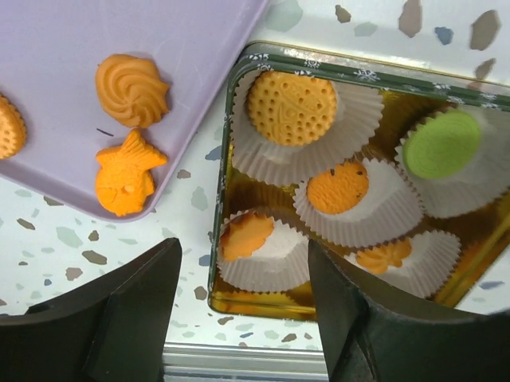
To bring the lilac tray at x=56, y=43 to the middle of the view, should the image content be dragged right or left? right
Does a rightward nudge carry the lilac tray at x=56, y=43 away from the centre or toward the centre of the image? toward the centre
